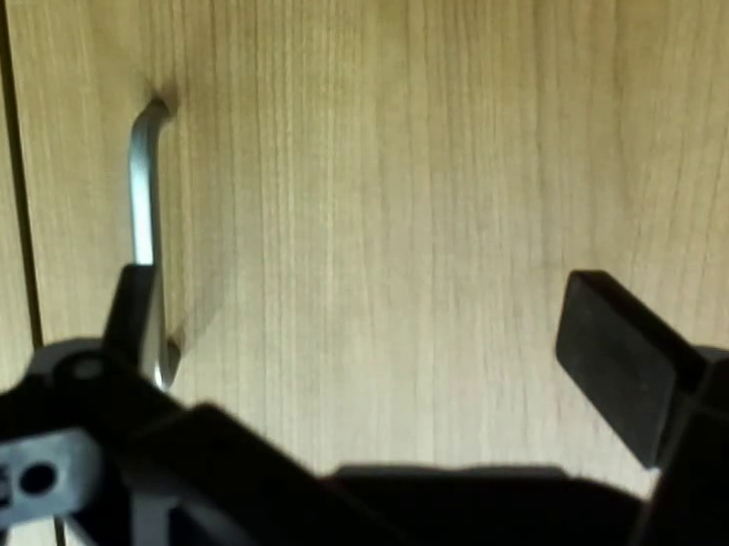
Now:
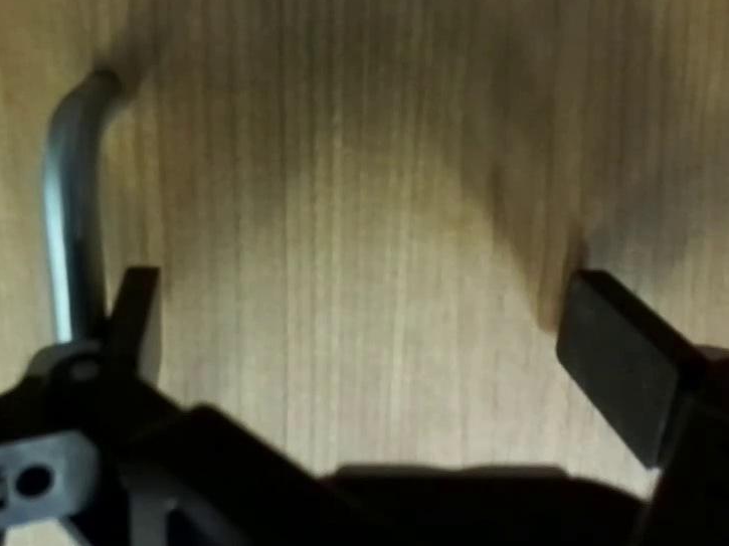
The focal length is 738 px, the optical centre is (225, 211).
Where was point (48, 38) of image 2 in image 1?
[127, 83]
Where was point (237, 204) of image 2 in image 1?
[233, 178]
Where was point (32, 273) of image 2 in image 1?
[113, 219]
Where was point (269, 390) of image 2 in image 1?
[254, 292]
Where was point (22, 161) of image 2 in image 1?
[110, 153]
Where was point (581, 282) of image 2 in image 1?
on the gripper
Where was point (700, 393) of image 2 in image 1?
on the gripper
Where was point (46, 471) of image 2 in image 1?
on the gripper
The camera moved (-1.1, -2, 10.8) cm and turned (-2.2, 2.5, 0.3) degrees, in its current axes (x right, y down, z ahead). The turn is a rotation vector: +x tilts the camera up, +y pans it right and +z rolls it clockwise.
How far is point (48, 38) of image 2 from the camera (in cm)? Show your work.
Same point in image 1: (127, 83)
Lens distortion: small
Without the rotation = (127, 83) rotated by (2.2, -2.5, -0.3) degrees = (92, 53)
Shift in x = 92 - 48 = 44 px
Pixels from centre = 92 - 225 = -133 px
Depth = (focal length * move right - pixels from centre * move ahead) / shift = (738 * (-1.1) - (-133) * 10.8) / 44 = (-811.8 - (-1436.4)) / 44 = 624.6 / 44 = 14.2 cm
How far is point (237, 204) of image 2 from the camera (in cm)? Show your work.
Same point in image 1: (233, 178)
Lens distortion: small
Without the rotation = (233, 178) rotated by (2.2, -2.5, -0.3) degrees = (201, 150)
Shift in y = 150 - 204 = -54 px
Pixels from centre = 150 - 211 = -61 px
Depth = (focal length * move down - pixels from centre * move ahead) / shift = (738 * (-2) - (-61) * 10.8) / (-54) = (-1476 - (-658.8)) / (-54) = -817.2 / (-54) = 15.1 cm
